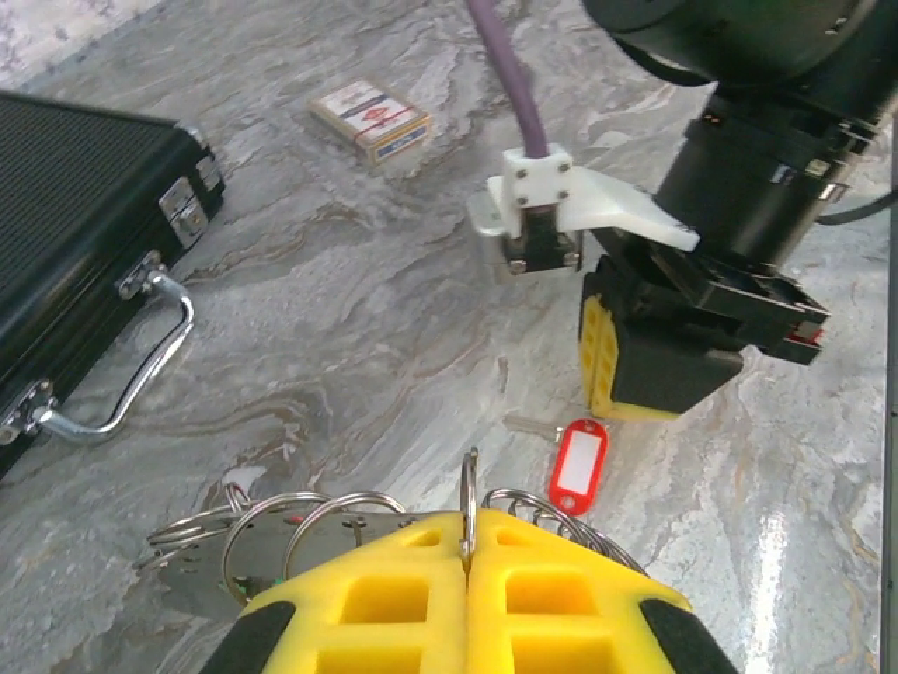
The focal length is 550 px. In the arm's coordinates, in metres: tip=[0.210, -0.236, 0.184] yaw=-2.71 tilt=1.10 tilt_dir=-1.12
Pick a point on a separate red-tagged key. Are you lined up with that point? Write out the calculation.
Separate red-tagged key: at (575, 465)
Where the gripper would land, going straight down: (477, 671)
Gap right in the image ≈ 0.051 m
Gap up in the image ≈ 0.089 m
Image right, in the arm's axes = (cos(yaw), sin(yaw)) = (cos(-2.71), sin(-2.71)) = (-0.908, -0.418)
Image up, in the arm's axes = (-sin(yaw), cos(yaw)) = (0.418, -0.908)
Move = gap right × image right + gap up × image up = 0.051 × (-0.908, -0.418) + 0.089 × (0.418, -0.908) = (-0.009, -0.102) m
Goal = tip + move = (0.210, -0.236) + (-0.009, -0.102) = (0.201, -0.338) m
Length of the move = √((-0.009)² + (-0.102)²) = 0.102 m
Lined up (within 0.02 m)? 0.102 ≥ 0.02, so no
